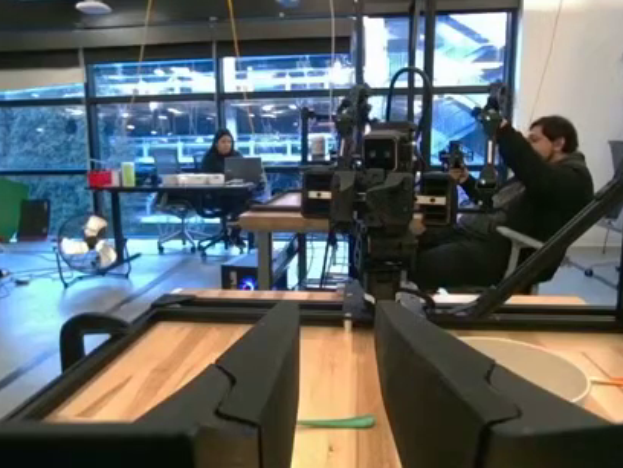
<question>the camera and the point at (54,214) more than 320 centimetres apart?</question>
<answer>yep</answer>
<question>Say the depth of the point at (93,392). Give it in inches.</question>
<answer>21.5 inches from the camera.</answer>
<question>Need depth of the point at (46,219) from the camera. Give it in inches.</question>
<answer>Somewhere near 179.3 inches.</answer>
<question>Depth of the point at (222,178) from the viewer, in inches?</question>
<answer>The depth is 152.0 inches.</answer>
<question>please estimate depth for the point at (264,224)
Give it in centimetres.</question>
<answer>It's roughly 195.8 centimetres from the lens.</answer>
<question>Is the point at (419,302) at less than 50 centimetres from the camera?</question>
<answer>nope</answer>
